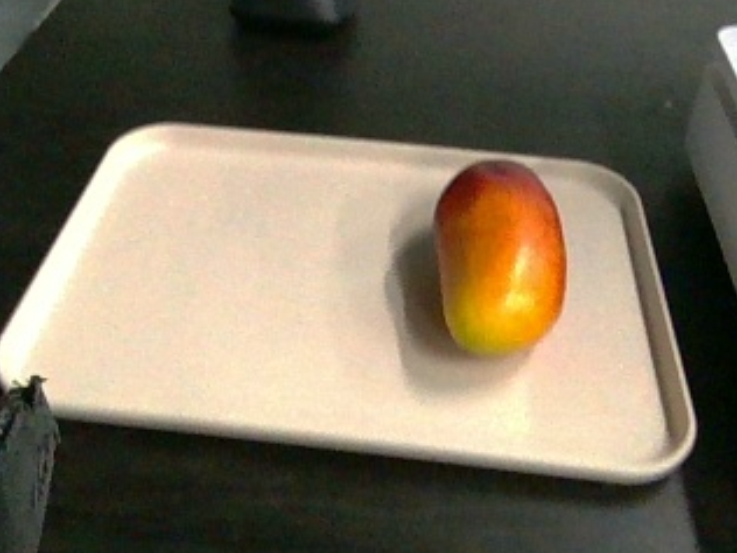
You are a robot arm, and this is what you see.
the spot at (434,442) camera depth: 39 cm.
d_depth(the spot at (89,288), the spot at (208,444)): 6 cm.
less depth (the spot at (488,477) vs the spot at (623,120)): The spot at (488,477).
